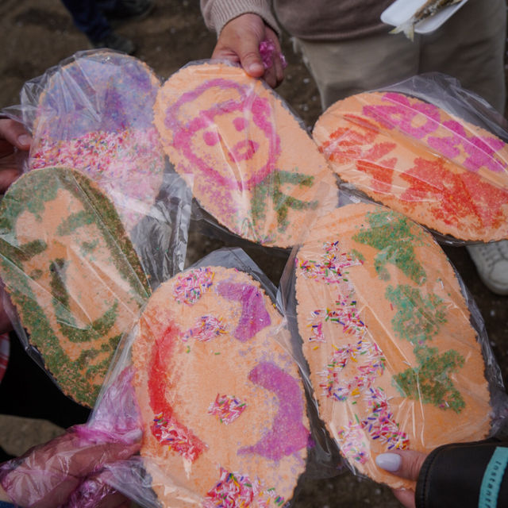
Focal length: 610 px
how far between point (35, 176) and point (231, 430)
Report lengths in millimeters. Roughly 266mm in a straight line.
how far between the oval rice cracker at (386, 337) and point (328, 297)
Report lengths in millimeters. Roughly 54mm in a straight line.
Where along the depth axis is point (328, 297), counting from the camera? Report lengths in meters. About 0.473m.
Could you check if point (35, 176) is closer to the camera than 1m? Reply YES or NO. YES.
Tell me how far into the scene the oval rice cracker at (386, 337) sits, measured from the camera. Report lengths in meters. It's 0.460m away.
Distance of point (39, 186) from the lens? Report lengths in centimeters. 50.9cm from the camera.
